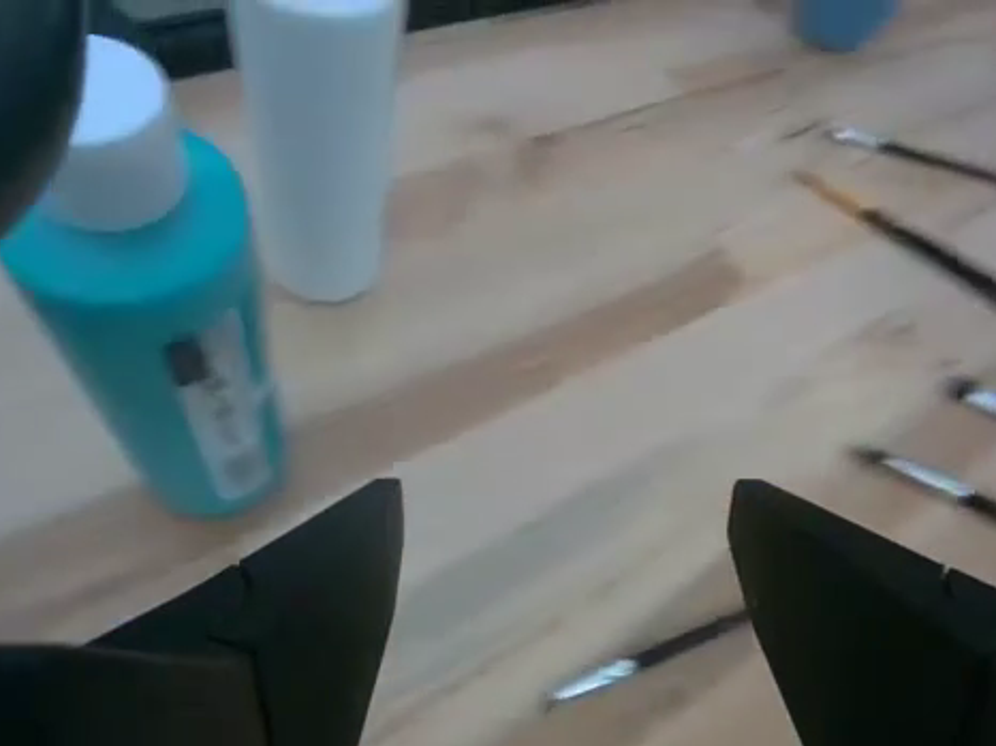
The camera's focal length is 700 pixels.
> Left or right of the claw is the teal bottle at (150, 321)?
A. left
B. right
A. left
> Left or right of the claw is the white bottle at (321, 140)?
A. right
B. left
B. left
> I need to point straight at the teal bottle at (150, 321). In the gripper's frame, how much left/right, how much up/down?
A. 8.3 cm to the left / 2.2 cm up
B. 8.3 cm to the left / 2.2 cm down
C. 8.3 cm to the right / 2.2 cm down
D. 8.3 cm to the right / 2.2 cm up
A. 8.3 cm to the left / 2.2 cm up
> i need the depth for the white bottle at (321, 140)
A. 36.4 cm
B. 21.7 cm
B. 21.7 cm
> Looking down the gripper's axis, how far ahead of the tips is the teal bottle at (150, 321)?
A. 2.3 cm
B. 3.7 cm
B. 3.7 cm
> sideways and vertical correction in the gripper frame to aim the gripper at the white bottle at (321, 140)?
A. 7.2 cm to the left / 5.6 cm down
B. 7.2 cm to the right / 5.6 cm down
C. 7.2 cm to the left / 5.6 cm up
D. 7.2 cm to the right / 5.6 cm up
C. 7.2 cm to the left / 5.6 cm up
